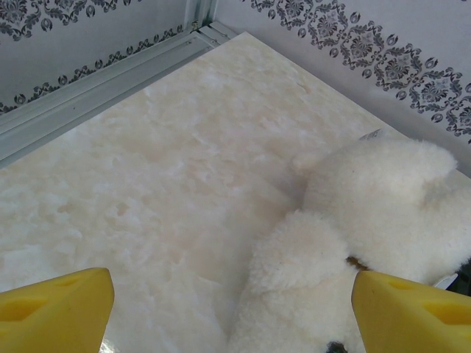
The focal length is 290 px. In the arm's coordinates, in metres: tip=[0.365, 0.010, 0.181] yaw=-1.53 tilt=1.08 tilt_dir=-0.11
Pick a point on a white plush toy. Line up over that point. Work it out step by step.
White plush toy: pixel (368, 213)
Where the gripper would land: (171, 338)
Gap right in the picture ≈ 0.122 m
Gap up in the picture ≈ 0.076 m
Picture right, in the arm's axes = (cos(yaw), sin(yaw)) = (cos(-1.53), sin(-1.53)) = (0.041, -0.999)
Picture up, in the arm's axes = (-sin(yaw), cos(yaw)) = (0.999, 0.041)
Move = gap right × picture right + gap up × picture up = 0.122 × (0.041, -0.999) + 0.076 × (0.999, 0.041) = (0.081, -0.119) m
Target = tip + move = (0.365, 0.010) + (0.081, -0.119) = (0.446, -0.109) m
Length of the move = √(0.081² + (-0.119)²) = 0.144 m
Lined up to begin with (within 0.02 m)? 0.144 ≥ 0.02, so no
